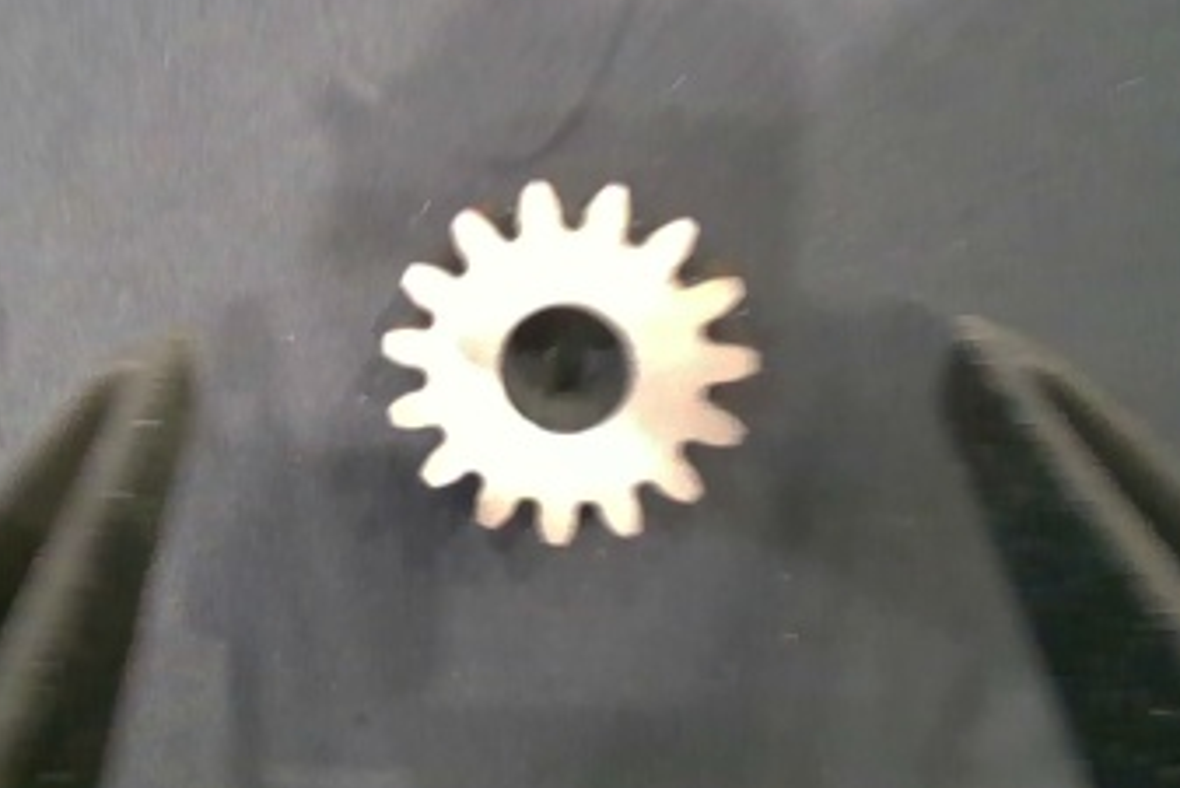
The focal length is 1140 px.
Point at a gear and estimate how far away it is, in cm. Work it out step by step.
Pixel: (561, 278)
Opposite edges: (553, 191), (586, 501)
Apparent size = sqrt((586 - 553)^2 + (501 - 191)^2) = 312 px
True size: about 3.5 cm
Distance from the camera = focal length * true size / apparent size = 1140 * 3.5 / 312 = 12.8 cm
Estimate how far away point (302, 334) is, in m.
0.16
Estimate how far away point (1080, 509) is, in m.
0.09
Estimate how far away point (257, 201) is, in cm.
15.2
